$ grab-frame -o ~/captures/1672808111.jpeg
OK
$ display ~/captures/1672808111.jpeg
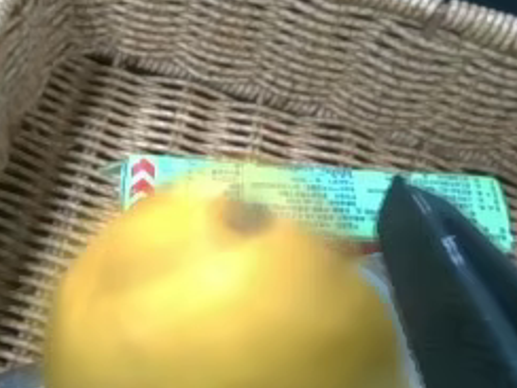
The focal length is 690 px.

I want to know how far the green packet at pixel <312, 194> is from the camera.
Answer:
235 millimeters
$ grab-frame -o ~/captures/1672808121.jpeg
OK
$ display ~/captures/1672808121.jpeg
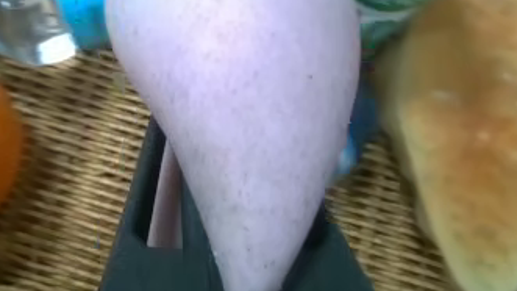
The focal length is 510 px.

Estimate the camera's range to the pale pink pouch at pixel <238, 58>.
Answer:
85 millimeters
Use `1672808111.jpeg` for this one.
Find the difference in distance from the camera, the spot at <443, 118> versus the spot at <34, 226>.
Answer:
38 millimeters
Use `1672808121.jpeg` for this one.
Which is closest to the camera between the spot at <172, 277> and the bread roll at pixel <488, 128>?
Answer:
the spot at <172, 277>
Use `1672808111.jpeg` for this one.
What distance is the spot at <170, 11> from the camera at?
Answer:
246 millimeters
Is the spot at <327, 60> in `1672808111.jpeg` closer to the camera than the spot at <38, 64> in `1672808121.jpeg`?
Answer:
no
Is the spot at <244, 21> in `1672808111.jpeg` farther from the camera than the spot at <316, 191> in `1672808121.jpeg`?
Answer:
yes
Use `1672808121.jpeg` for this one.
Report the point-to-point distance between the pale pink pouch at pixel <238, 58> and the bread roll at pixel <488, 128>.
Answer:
160 millimeters
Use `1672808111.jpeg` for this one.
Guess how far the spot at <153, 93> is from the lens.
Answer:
268 millimeters
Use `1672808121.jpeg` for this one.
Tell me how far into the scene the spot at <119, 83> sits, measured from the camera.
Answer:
236 millimeters
